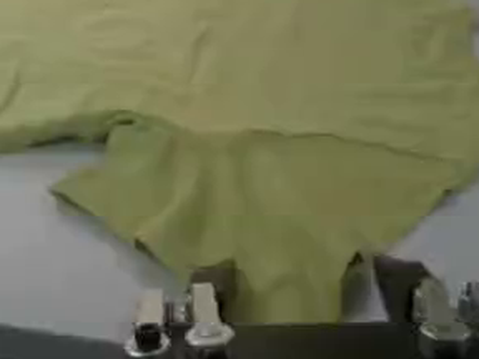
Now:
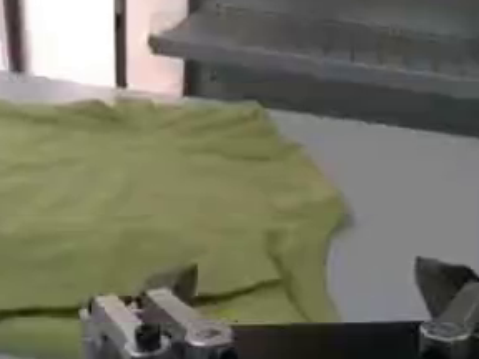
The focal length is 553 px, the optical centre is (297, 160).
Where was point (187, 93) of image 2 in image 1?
out of view
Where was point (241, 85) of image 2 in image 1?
out of view
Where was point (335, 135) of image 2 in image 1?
out of view
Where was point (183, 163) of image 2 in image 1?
out of view
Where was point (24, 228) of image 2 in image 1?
[248, 32]
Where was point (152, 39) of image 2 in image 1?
out of view
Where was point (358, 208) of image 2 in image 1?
out of view
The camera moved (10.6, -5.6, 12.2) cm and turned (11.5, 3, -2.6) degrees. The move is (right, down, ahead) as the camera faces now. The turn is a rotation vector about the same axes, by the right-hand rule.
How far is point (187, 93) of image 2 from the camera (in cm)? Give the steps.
Same point in image 1: out of view, so can't triangulate
Estimated depth: about 150.7 cm
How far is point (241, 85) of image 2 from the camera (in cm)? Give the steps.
Same point in image 1: out of view, so can't triangulate
Estimated depth: about 148.7 cm
